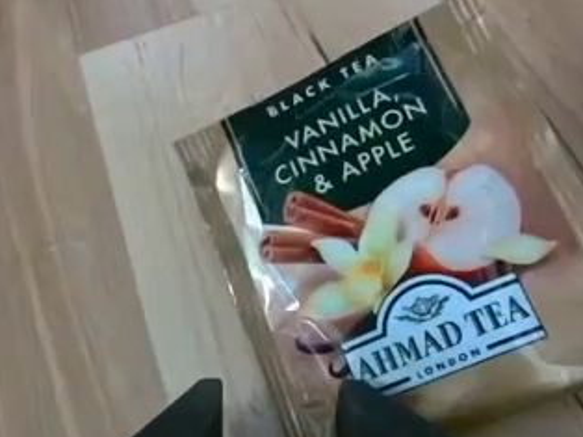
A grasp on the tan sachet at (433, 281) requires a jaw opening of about 6.9 cm.
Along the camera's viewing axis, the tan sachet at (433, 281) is 10.6 cm out.
